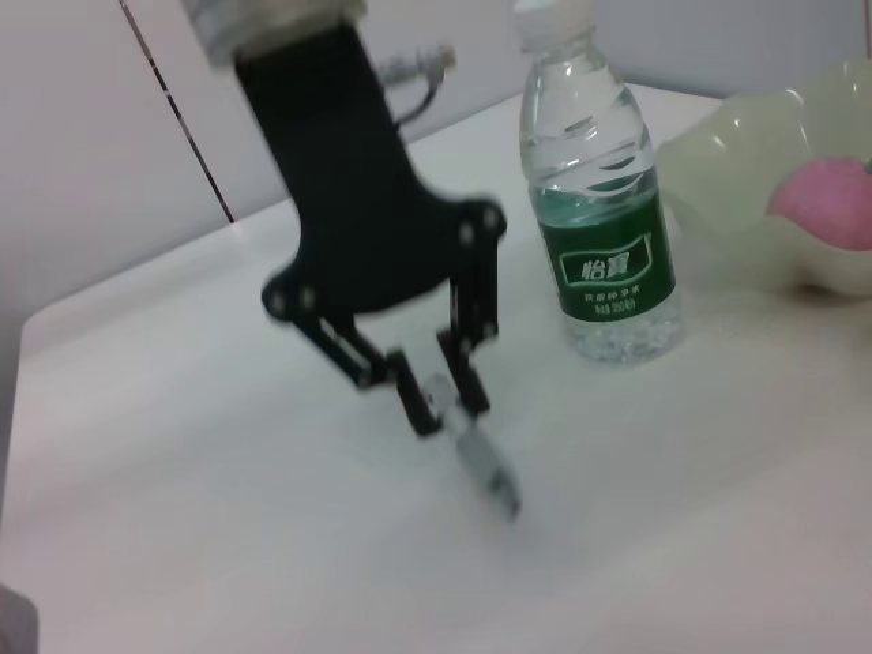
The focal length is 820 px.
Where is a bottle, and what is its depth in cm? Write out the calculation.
Position in the image: (596, 205)
Opposite edges: (528, 189), (655, 167)
Apparent size = √((655 − 528)² + (189 − 167)²) = 129 px
Actual size ≈ 5.7 cm
Distance = focal length × actual size / apparent size = 820 × 5.7 / 129 = 36.2 cm
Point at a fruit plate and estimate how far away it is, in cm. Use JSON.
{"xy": [750, 164], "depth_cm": 50.8}
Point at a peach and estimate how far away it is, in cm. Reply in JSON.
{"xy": [824, 203], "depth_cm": 38.6}
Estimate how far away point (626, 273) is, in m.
0.385
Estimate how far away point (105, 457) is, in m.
0.502
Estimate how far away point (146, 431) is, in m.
0.513
